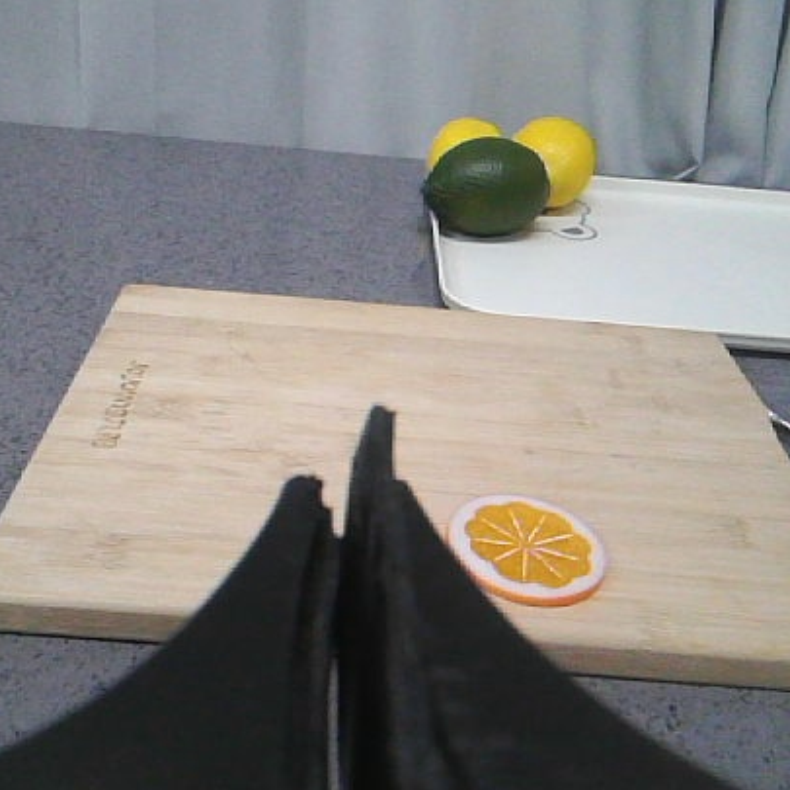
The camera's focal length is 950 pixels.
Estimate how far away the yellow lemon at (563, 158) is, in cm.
74.0
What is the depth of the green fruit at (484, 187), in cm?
64.6
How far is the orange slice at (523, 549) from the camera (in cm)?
33.8
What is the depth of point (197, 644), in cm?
7.9
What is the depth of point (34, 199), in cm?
67.4
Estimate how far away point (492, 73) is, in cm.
79.9
